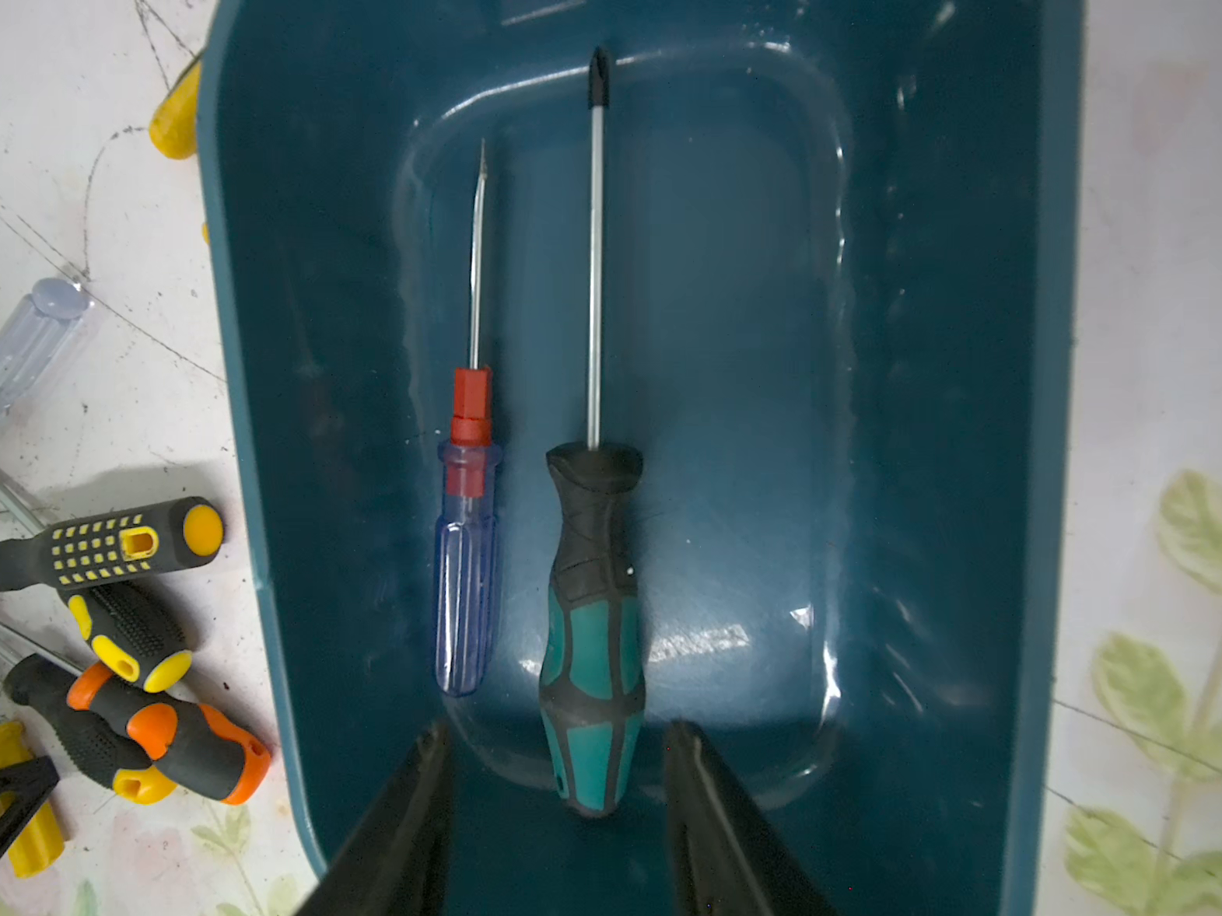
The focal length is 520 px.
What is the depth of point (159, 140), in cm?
18.3
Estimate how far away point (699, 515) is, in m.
0.166
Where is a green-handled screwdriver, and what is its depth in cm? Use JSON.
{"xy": [594, 616], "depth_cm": 15.2}
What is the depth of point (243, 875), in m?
0.235
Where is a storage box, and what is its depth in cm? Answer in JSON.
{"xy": [314, 406], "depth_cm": 14.4}
